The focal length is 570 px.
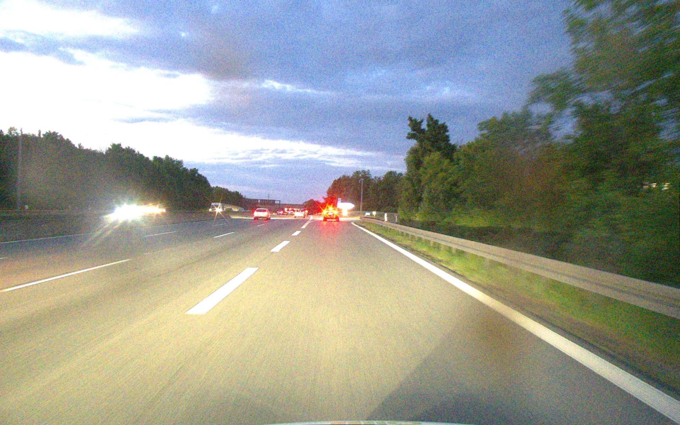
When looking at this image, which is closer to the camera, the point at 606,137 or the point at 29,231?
the point at 606,137

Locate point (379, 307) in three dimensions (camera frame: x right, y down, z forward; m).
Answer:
(0.52, 1.44, 8.76)

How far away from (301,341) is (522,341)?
8.35ft

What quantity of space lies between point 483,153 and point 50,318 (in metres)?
26.0

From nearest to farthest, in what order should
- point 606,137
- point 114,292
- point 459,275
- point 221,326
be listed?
point 221,326
point 114,292
point 459,275
point 606,137

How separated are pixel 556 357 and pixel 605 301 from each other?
10.9 ft

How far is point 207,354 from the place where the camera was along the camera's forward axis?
594 cm

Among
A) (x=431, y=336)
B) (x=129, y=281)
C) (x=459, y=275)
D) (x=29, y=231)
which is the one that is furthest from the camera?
(x=29, y=231)

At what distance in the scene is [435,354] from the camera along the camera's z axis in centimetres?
601

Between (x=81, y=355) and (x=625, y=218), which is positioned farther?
(x=625, y=218)

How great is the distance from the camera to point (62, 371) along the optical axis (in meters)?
5.33

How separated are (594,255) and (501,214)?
9.78 meters

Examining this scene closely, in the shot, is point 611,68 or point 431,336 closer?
point 431,336

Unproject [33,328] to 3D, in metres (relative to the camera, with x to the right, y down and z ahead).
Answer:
(-3.93, 1.43, 7.20)

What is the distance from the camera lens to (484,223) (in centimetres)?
2547

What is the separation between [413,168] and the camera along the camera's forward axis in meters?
42.6

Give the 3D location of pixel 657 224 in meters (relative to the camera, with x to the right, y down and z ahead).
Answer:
(6.12, 0.28, 11.21)

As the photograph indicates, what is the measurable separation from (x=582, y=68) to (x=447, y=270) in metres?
7.89

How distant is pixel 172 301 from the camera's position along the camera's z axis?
9306mm

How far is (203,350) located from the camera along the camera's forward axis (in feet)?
20.1

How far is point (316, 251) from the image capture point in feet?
65.4

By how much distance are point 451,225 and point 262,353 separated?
24653 millimetres

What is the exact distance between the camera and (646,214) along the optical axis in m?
11.4
